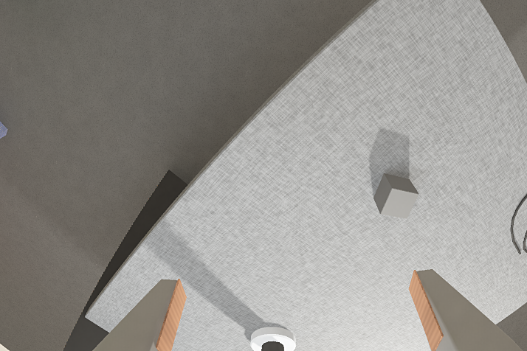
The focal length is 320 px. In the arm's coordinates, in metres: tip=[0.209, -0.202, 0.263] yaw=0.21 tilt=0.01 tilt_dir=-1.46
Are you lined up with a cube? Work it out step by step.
Cube: pixel (395, 196)
Going straight down, the gripper lands at: (290, 98)
Error right in the image ≈ 0.124 m
Error up in the image ≈ -0.114 m
Image right, in the arm's axes = (cos(yaw), sin(yaw)) = (cos(0.21), sin(0.21)) = (0.978, 0.208)
Image up, in the arm's axes = (-sin(yaw), cos(yaw)) = (-0.208, 0.978)
Move = error right × image right + error up × image up = 0.124 × (0.978, 0.208) + (-0.114) × (-0.208, 0.978) = (0.145, -0.086) m
Target = tip + move = (0.209, -0.202) + (0.145, -0.086) = (0.354, -0.288) m
Distance to move = √(0.145² + (-0.086)²) = 0.169 m
Lined up (within 0.02 m)? 0.169 ≥ 0.02, so no
